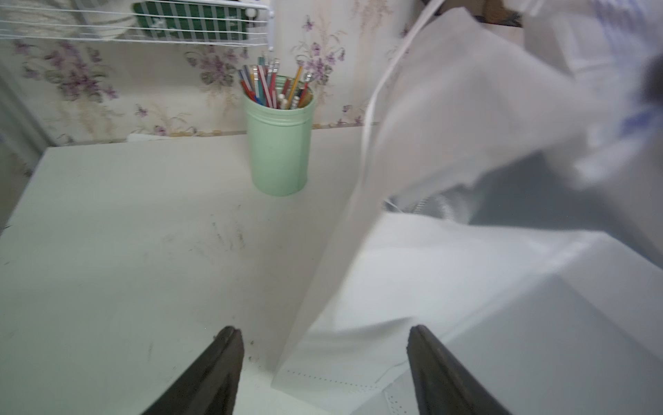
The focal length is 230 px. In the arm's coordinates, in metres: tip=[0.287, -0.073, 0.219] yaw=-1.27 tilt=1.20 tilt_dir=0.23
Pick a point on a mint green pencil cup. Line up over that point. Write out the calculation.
Mint green pencil cup: pixel (277, 128)
Going straight down, the gripper lands at: (295, 390)
Error right in the image: about -0.055 m
Error up in the image: about 0.260 m
Image right, in the arm's axes = (cos(yaw), sin(yaw)) = (cos(-1.27), sin(-1.27)) = (0.296, -0.955)
Image up, in the arm's axes = (-sin(yaw), cos(yaw)) = (0.955, 0.296)
Move = error right * image right + error up * image up = -0.055 * (0.296, -0.955) + 0.260 * (0.955, 0.296) = (0.232, 0.129) m
New position = tip + move = (0.287, -0.073) + (0.232, 0.129) = (0.519, 0.056) m
Length of the move = sqrt(0.232^2 + 0.129^2) = 0.265 m
Lined up already (within 0.02 m)? 0.265 >= 0.02, so no
